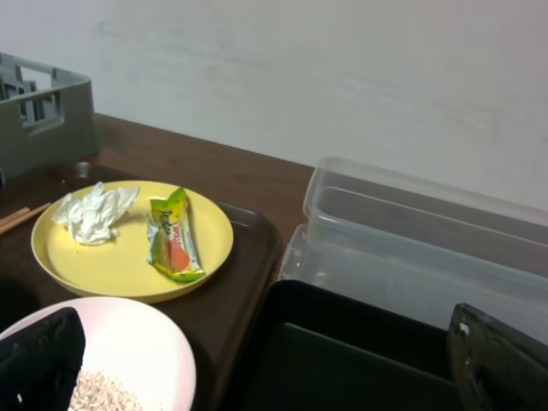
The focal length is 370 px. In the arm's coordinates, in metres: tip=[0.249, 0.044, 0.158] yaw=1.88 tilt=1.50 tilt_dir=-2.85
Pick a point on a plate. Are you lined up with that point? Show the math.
Plate: at (97, 270)
Where the gripper would land, going straight down: below the image
Offset right in the image: about -0.122 m
Offset up in the image: about 0.191 m
Image right, in the arm's axes = (cos(yaw), sin(yaw)) = (cos(1.88), sin(1.88)) = (-0.304, 0.953)
Image up, in the arm's axes = (-sin(yaw), cos(yaw)) = (-0.953, -0.304)
Move = offset right * image right + offset up * image up = -0.122 * (-0.304, 0.953) + 0.191 * (-0.953, -0.304) = (-0.145, -0.174) m
Target = tip + move = (0.249, 0.044) + (-0.145, -0.174) = (0.104, -0.130) m
Distance to move = sqrt((-0.145)^2 + (-0.174)^2) = 0.226 m
Lined up (within 0.02 m)? 0.226 >= 0.02, so no
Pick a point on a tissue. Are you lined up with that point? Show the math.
Tissue: at (87, 215)
Where the gripper would land, going straight down: below the image
Offset right in the image: about -0.150 m
Offset up in the image: about 0.243 m
Image right, in the arm's axes = (cos(yaw), sin(yaw)) = (cos(1.88), sin(1.88)) = (-0.304, 0.953)
Image up, in the arm's axes = (-sin(yaw), cos(yaw)) = (-0.953, -0.304)
Move = offset right * image right + offset up * image up = -0.150 * (-0.304, 0.953) + 0.243 * (-0.953, -0.304) = (-0.186, -0.217) m
Target = tip + move = (0.249, 0.044) + (-0.186, -0.217) = (0.063, -0.173) m
Distance to move = sqrt((-0.186)^2 + (-0.217)^2) = 0.286 m
Lined up (within 0.02 m)? 0.286 >= 0.02, so no
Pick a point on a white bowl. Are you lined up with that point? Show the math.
White bowl: at (138, 347)
Where the gripper would land, going straight down: below the image
Offset right in the image: about -0.060 m
Offset up in the image: about 0.100 m
Image right, in the arm's axes = (cos(yaw), sin(yaw)) = (cos(1.88), sin(1.88)) = (-0.304, 0.953)
Image up, in the arm's axes = (-sin(yaw), cos(yaw)) = (-0.953, -0.304)
Move = offset right * image right + offset up * image up = -0.060 * (-0.304, 0.953) + 0.100 * (-0.953, -0.304) = (-0.077, -0.088) m
Target = tip + move = (0.249, 0.044) + (-0.077, -0.088) = (0.172, -0.044) m
Distance to move = sqrt((-0.077)^2 + (-0.088)^2) = 0.117 m
Lined up (within 0.02 m)? 0.117 >= 0.02, so no
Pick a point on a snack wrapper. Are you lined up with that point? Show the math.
Snack wrapper: at (174, 256)
Where the gripper would land, going straight down: below the image
Offset right in the image: about -0.060 m
Offset up in the image: about 0.217 m
Image right, in the arm's axes = (cos(yaw), sin(yaw)) = (cos(1.88), sin(1.88)) = (-0.304, 0.953)
Image up, in the arm's axes = (-sin(yaw), cos(yaw)) = (-0.953, -0.304)
Move = offset right * image right + offset up * image up = -0.060 * (-0.304, 0.953) + 0.217 * (-0.953, -0.304) = (-0.189, -0.123) m
Target = tip + move = (0.249, 0.044) + (-0.189, -0.123) = (0.060, -0.079) m
Distance to move = sqrt((-0.189)^2 + (-0.123)^2) = 0.225 m
Lined up (within 0.02 m)? 0.225 >= 0.02, so no
